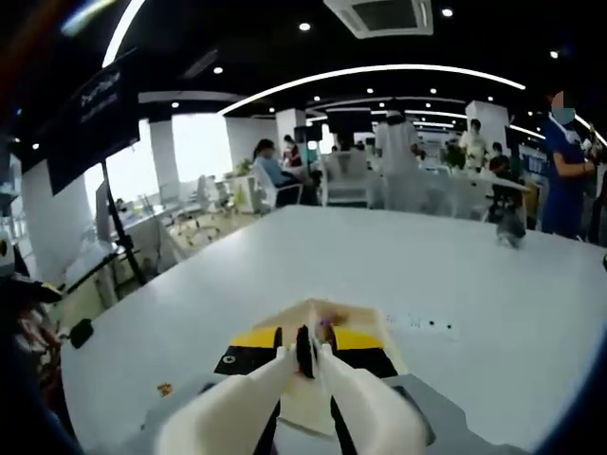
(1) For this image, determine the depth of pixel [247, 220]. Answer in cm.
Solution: 348.8 cm
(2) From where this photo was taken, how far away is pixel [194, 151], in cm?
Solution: 415.9 cm
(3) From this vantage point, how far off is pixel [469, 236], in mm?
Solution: 504 mm
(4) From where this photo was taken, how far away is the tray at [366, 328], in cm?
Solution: 27.2 cm
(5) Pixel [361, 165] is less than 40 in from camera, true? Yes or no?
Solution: no
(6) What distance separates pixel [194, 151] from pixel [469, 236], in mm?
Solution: 5380 mm
